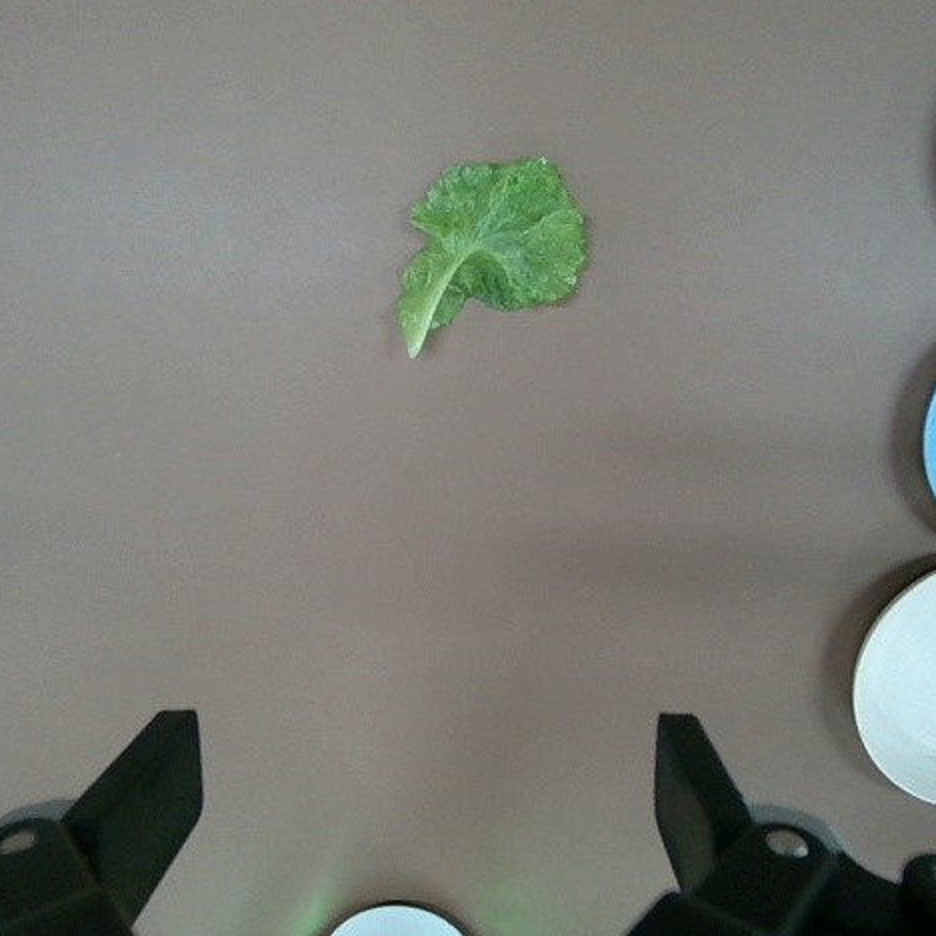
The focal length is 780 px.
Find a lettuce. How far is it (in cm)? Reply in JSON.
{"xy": [499, 221], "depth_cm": 57.4}
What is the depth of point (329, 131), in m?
0.576
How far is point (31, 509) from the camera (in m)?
0.625
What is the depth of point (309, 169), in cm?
58.0
